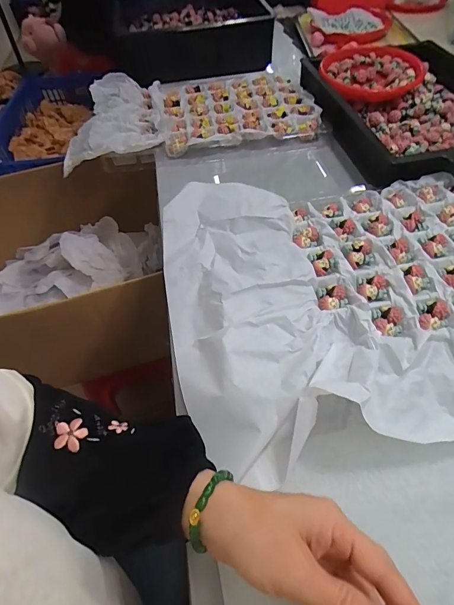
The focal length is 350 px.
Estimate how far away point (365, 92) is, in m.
0.650
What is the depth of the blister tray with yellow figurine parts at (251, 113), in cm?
67.5
